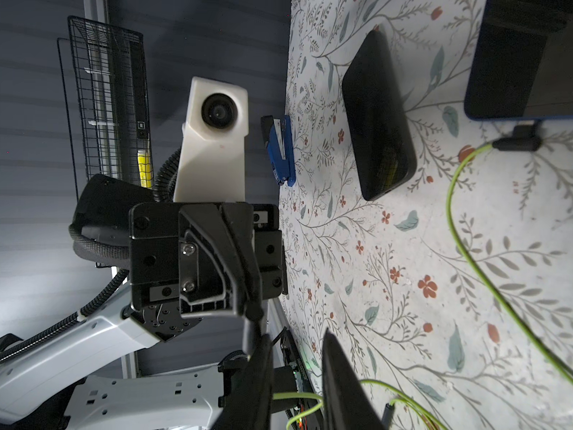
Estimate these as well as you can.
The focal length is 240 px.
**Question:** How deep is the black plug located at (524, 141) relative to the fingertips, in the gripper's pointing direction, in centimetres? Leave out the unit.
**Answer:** 6.3

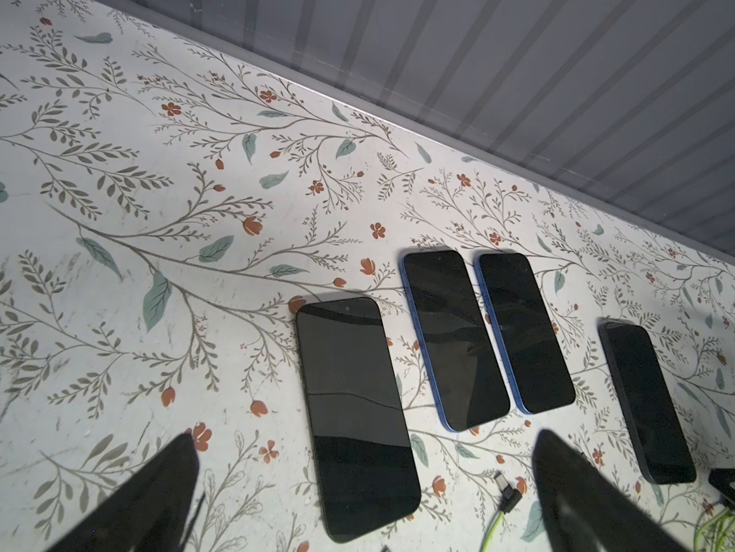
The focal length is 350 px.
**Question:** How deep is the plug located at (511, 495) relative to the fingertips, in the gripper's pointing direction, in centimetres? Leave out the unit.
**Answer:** 9.9

